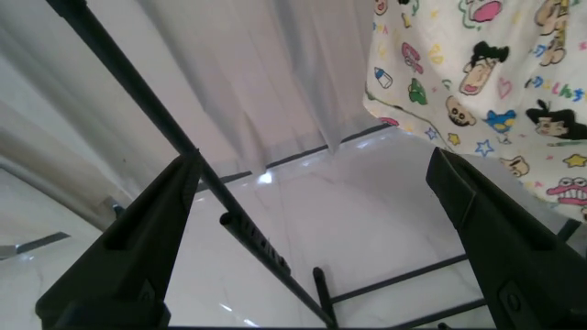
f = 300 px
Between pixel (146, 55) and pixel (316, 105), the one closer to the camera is pixel (146, 55).
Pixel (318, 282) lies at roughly 42.0 inches from the camera.
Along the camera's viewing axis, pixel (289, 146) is 57.6 inches out.
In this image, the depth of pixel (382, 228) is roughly 45.2 inches.
